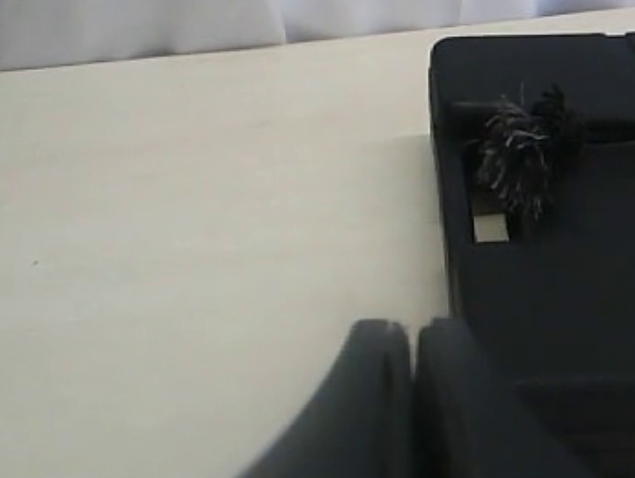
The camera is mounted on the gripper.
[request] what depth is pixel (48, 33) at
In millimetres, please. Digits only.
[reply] 652
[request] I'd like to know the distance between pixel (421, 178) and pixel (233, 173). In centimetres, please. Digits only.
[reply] 10.9
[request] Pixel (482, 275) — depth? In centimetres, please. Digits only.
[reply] 34.0
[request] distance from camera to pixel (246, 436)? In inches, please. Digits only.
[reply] 14.3
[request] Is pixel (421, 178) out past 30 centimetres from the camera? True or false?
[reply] True
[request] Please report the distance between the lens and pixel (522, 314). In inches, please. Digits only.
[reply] 12.7
